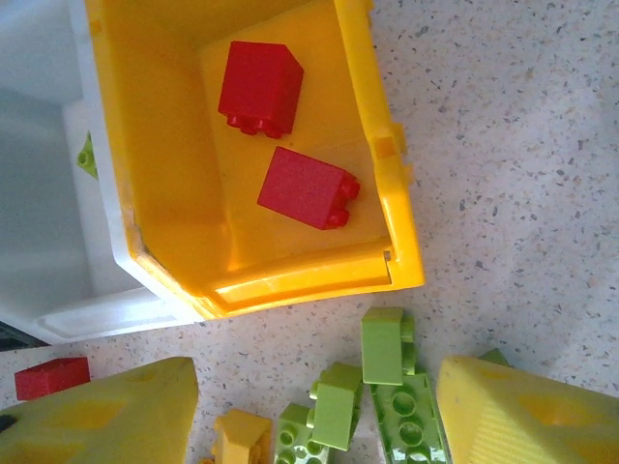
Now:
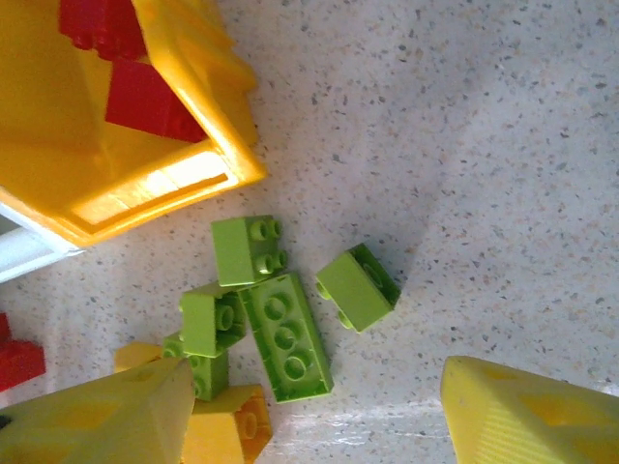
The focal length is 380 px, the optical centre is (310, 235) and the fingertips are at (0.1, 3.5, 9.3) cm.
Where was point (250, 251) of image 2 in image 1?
[401, 354]
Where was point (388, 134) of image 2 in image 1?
[536, 250]
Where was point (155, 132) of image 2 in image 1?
[312, 224]
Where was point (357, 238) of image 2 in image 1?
[492, 343]
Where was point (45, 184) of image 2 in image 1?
[192, 260]
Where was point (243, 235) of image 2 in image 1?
[396, 337]
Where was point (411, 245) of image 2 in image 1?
[548, 358]
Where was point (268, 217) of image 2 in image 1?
[404, 312]
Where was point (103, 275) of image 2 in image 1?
[206, 338]
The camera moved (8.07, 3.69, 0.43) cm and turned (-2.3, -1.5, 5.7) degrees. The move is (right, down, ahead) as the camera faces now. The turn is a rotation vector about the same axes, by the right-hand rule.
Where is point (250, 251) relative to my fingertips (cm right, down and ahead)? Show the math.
In image 1: (401, 354)
Lens distortion: small
Without the rotation = (401, 354) rotated by (2.3, 1.5, -5.7) degrees = (421, 328)
Shift in x = 421 - 250 = 171 px
Pixels from centre = 421 - 310 = 111 px
Depth = (focal length * move right - pixels from centre * move ahead) / shift = (380 * 8.07 - 111 * 0.43) / 171 = (3066.6 - 47.73) / 171 = 3018.87 / 171 = 17.7 cm
Right of the camera = (x - centre x) * depth / focal length = (250 - 310) * 17.7 / 380 = -2.8 cm
Down from the camera = (y - centre y) * depth / focal length = (251 - 235) * 17.7 / 380 = 0.7 cm
Offset = (right, down, depth) - fingertips = (-2.8, 0.7, 17.7) - (0.1, 3.5, 9.3) = (-2.9, -2.8, 8.4) cm
Between the fingers? no
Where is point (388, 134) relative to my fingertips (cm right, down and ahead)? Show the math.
In image 1: (536, 250)
Lens distortion: small
Without the rotation = (536, 250) rotated by (2.3, 1.5, -5.7) degrees = (549, 211)
Shift in x = 549 - 388 = 161 px
Pixels from centre = 549 - 310 = 239 px
Depth = (focal length * move right - pixels from centre * move ahead) / shift = (380 * 8.07 - 239 * 0.43) / 161 = (3066.6 - 102.77) / 161 = 2963.83 / 161 = 18.4 cm
Right of the camera = (x - centre x) * depth / focal length = (388 - 310) * 18.4 / 380 = 3.8 cm
Down from the camera = (y - centre y) * depth / focal length = (134 - 235) * 18.4 / 380 = -4.9 cm
Offset = (right, down, depth) - fingertips = (3.8, -4.9, 18.4) - (0.1, 3.5, 9.3) = (3.7, -8.4, 9.1) cm
Between the fingers? no
